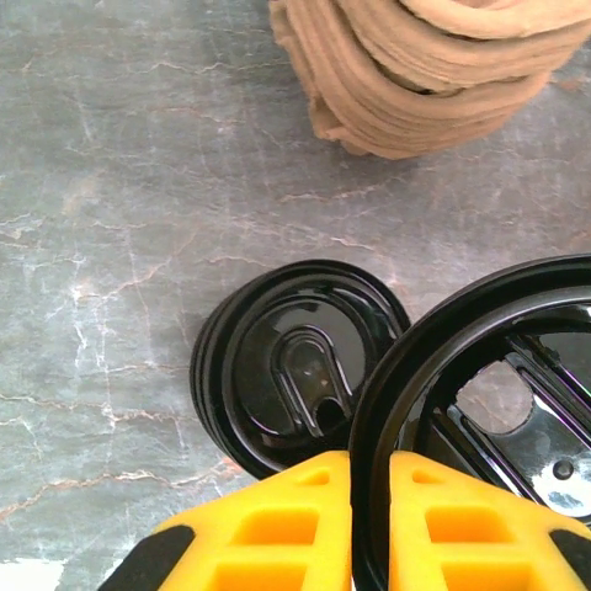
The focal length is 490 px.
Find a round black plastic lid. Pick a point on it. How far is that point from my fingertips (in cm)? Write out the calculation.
Where the fingertips would meet: pixel (369, 475), depth ≈ 9.4 cm
Round black plastic lid: pixel (286, 356), depth ≈ 19.8 cm
Ahead = object depth - fingertip depth = 19.8 - 9.4 = 10.4 cm
Right of the fingertips ≈ -3.3 cm
Down from the fingertips ≈ -1.0 cm
Total distance = √(ahead² + right² + down²) = √(10.4² + (-3.3)² + (-1.0)²) = 11.0 cm
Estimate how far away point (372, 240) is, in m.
0.27
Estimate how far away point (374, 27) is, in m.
0.16
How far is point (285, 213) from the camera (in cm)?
25.1
